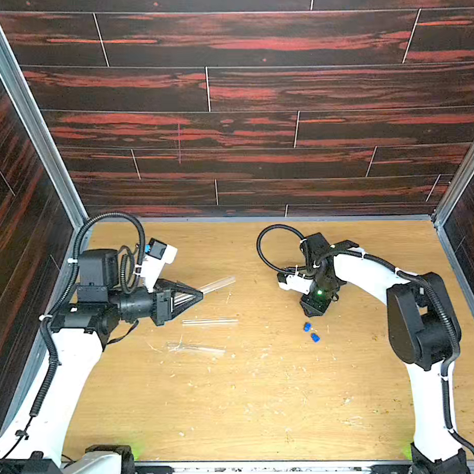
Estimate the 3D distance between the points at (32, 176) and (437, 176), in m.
1.16
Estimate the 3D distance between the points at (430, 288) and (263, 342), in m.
0.47
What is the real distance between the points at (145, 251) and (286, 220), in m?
0.68
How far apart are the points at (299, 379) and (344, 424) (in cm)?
13.5
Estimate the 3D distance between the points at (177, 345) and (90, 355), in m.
0.43
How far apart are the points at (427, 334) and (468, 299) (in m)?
0.63
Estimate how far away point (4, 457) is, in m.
0.40
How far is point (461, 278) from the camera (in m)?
1.13
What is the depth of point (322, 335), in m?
0.96
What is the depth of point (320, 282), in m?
0.85
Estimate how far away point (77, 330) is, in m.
0.53
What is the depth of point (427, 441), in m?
0.65
